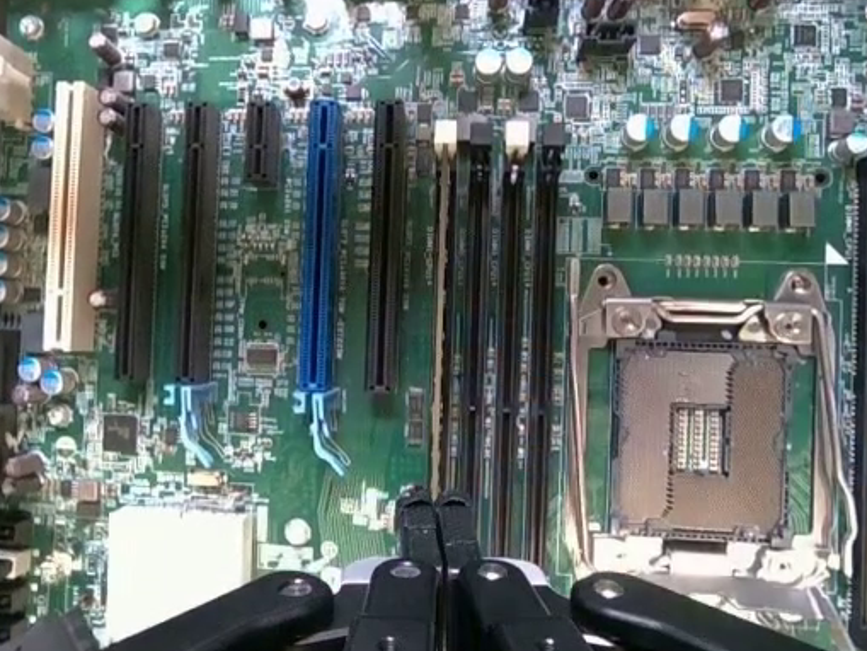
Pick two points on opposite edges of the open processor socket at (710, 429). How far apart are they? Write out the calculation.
Actual size: about 8.1 cm
Edge pixels: (707, 578), (713, 300)
Size in the image = sqrt((713 - 707)^2 + (578 - 300)^2) = 278 px
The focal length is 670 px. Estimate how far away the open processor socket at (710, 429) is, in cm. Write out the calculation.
Depth = focal length * actual size / size in the image = 670 * 8.1 / 278 = 19.5 cm
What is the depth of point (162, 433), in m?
0.22
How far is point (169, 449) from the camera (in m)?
0.22
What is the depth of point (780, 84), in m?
0.20
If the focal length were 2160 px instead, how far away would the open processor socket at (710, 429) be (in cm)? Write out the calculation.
Depth = focal length * actual size / size in the image = 2160 * 8.1 / 278 = 62.9 cm
